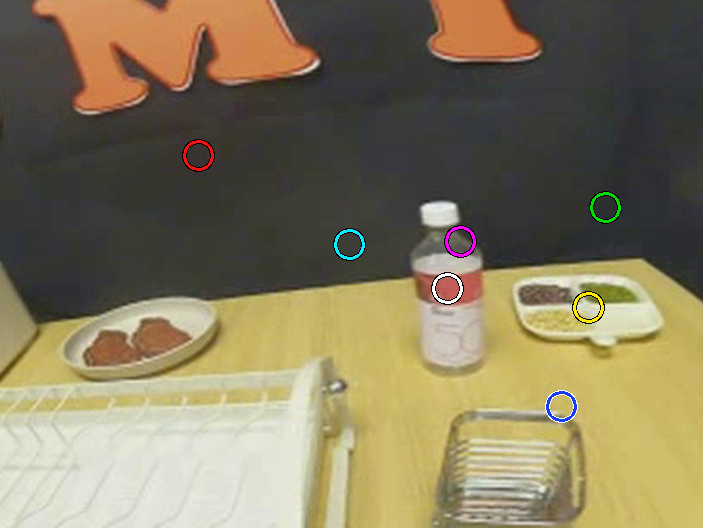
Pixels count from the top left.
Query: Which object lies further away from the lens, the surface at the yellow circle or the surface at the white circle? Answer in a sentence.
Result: Depth comparison of the surface at the yellow circle and the surface at the white circle: the farther is the surface at the yellow circle.
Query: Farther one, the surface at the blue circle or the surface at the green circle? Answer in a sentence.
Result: Seen from the camera, of the surface at the blue circle and the surface at the green circle the further one is the surface at the green circle.
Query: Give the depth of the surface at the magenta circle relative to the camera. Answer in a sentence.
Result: In this image, the depth of the surface at the magenta circle is roughly 488 millimeters.
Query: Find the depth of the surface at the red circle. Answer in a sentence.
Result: Along the camera's viewing axis, the surface at the red circle is 791 millimeters out.
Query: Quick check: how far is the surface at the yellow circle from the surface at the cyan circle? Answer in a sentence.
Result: The distance of the surface at the yellow circle from the surface at the cyan circle is about 364 millimeters.
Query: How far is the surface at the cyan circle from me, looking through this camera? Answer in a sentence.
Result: The camera's distance to the surface at the cyan circle comes out to 832 millimeters.
